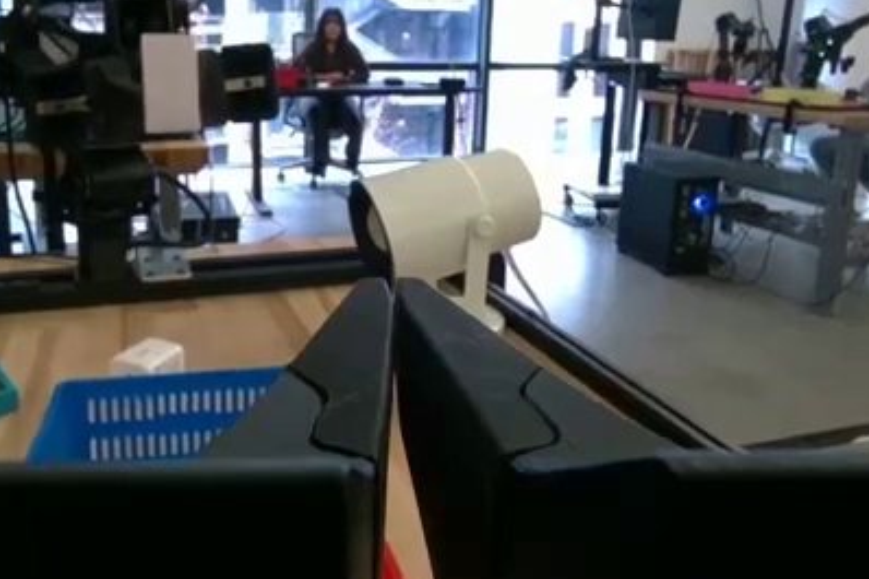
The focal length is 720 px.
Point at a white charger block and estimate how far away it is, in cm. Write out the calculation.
Pixel: (158, 355)
Endpoints: (114, 357), (182, 357)
Size in pixels = 182 - 114 = 68 px
Physical size ≈ 5.1 cm
Distance from the camera = focal length × physical size / size in pixels = 720 × 5.1 / 68 = 54.0 cm
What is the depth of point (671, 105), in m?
3.515
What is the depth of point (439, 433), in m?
0.080
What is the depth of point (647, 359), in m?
2.445
